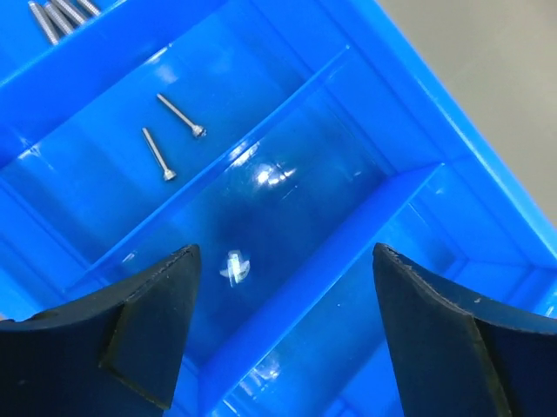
The range from the camera to the surface at (x=452, y=186) is 0.20m.
The distance from the surface at (x=60, y=200) to the tray at (x=435, y=113) is 0.21m.
The depth of the surface at (x=60, y=200) is 0.19m.
The tray at (x=435, y=113) has a depth from the camera of 0.17m.
The surface at (x=81, y=157) lies at a distance from the surface at (x=259, y=229) of about 0.11m.
The camera sees the surface at (x=259, y=128) at a depth of 0.17m.
